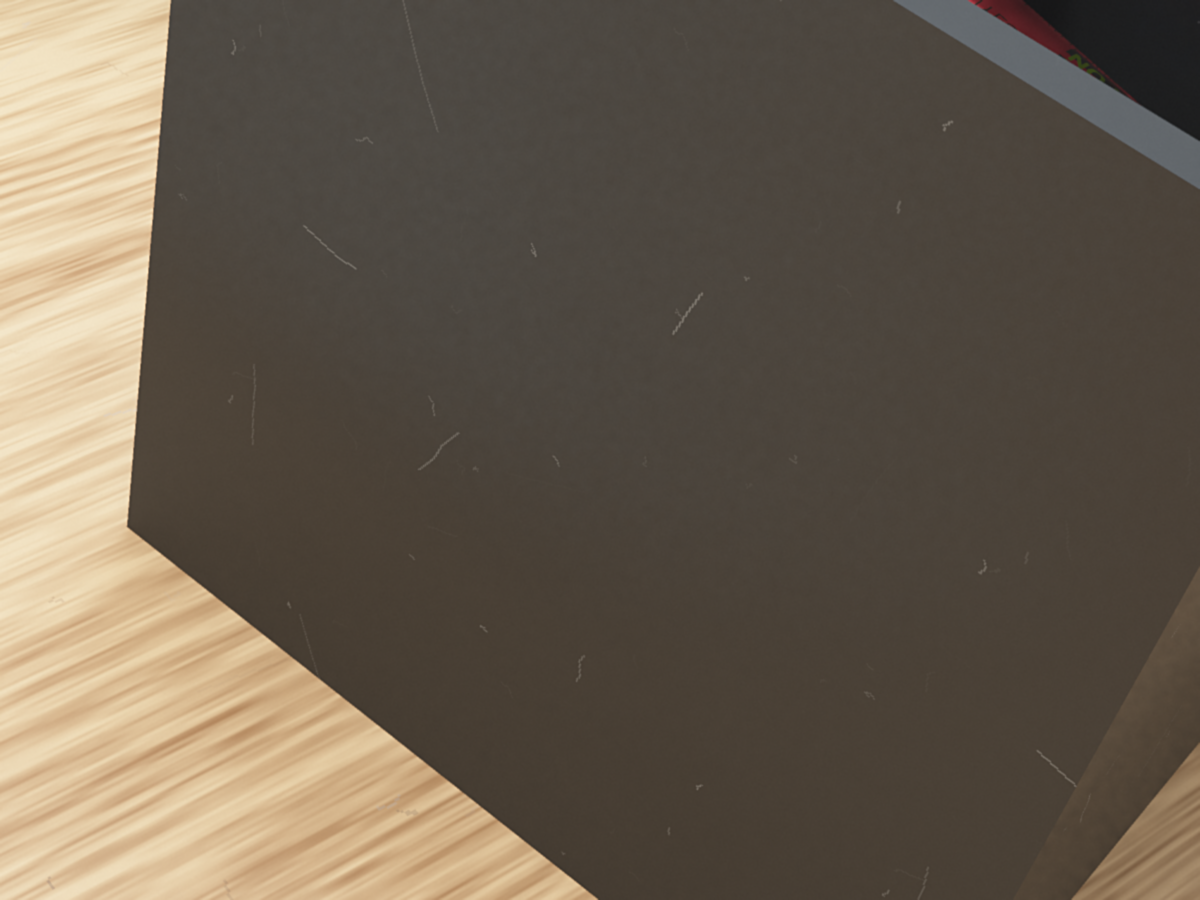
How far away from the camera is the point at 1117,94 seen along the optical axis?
33.6cm

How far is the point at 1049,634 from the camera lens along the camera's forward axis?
15.09 inches

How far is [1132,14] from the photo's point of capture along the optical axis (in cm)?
66.8

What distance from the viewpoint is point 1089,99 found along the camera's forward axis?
33.4 cm

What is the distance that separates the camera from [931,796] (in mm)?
419

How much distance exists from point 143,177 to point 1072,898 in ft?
0.908

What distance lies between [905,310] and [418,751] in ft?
0.603

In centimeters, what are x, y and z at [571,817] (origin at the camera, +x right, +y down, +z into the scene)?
(-0.5, 7.1, 48.9)

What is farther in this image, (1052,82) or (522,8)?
(522,8)

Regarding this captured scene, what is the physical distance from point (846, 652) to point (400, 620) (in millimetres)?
110

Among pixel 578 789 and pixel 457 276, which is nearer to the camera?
pixel 457 276

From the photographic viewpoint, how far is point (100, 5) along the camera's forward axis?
654 millimetres

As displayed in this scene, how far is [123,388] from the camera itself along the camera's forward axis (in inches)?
22.28

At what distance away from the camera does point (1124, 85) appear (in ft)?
2.234

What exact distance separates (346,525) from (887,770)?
0.122 metres

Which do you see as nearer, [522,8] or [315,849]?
[522,8]

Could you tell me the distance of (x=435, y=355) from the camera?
0.443m

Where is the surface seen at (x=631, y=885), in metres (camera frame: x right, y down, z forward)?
(0.006, 0.084, 0.488)

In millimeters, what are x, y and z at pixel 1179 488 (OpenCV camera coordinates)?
(81, 5, 353)

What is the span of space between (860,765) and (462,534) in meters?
0.087

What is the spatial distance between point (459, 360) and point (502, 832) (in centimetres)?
11.3

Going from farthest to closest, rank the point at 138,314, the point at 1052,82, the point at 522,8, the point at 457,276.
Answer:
the point at 138,314, the point at 457,276, the point at 522,8, the point at 1052,82

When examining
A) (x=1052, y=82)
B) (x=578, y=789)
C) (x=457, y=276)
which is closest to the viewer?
(x=1052, y=82)
